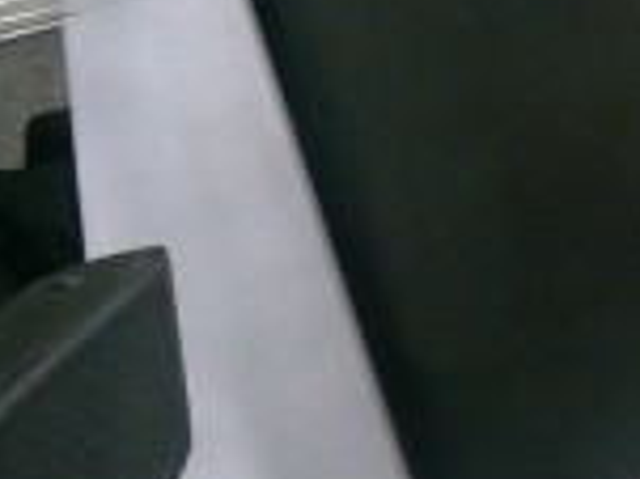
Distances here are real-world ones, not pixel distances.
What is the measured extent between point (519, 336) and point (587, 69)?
0.033 meters

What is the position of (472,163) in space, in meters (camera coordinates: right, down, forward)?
(0.018, -0.009, 0.105)

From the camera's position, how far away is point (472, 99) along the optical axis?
10.4 cm

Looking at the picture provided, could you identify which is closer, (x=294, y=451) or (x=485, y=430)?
(x=485, y=430)

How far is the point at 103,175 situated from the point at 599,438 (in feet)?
0.594

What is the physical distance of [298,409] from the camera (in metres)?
0.212

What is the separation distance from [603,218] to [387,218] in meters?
0.027

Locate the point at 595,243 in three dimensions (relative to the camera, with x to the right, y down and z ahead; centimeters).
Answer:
(3.3, 0.1, 10.8)

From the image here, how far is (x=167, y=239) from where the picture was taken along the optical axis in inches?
9.69

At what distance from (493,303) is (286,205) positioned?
14.3 centimetres

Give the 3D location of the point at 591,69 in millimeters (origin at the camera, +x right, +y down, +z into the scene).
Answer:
(32, -20, 106)

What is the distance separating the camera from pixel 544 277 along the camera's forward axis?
10.7 centimetres

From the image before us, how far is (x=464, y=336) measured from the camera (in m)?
0.107

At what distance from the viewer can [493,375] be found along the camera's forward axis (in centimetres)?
10.8

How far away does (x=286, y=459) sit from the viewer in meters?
0.206

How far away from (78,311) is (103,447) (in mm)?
12

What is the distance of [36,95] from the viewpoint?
4.052 feet

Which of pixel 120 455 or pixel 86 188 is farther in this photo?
pixel 86 188

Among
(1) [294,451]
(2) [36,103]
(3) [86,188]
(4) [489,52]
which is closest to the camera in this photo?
(4) [489,52]

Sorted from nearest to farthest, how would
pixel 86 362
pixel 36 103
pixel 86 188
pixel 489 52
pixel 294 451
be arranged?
pixel 86 362, pixel 489 52, pixel 294 451, pixel 86 188, pixel 36 103

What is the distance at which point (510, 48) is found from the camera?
0.341ft

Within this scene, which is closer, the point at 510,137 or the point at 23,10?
the point at 510,137

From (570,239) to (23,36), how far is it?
1.284 meters
